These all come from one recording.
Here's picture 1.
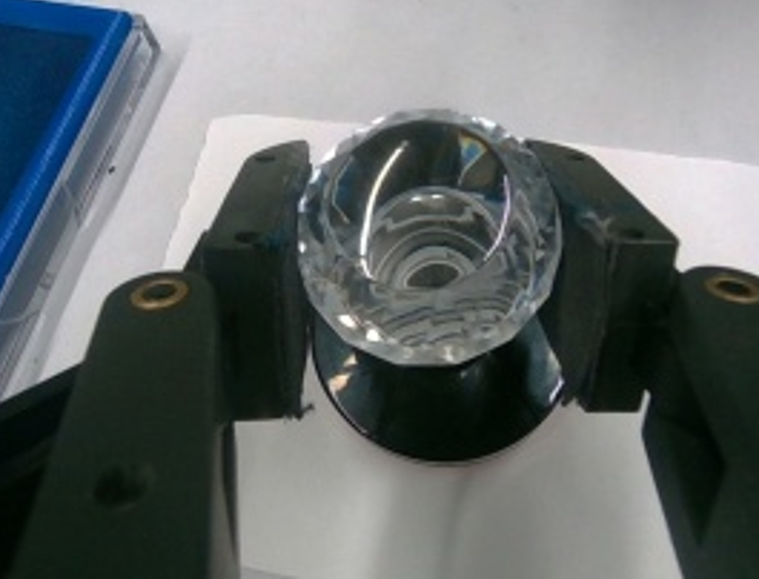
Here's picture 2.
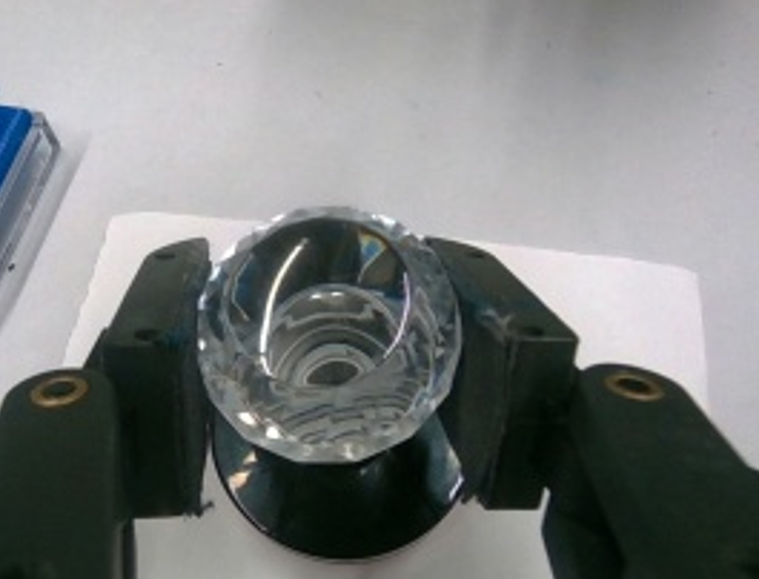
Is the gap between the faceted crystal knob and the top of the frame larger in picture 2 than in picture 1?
yes

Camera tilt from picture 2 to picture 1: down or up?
down

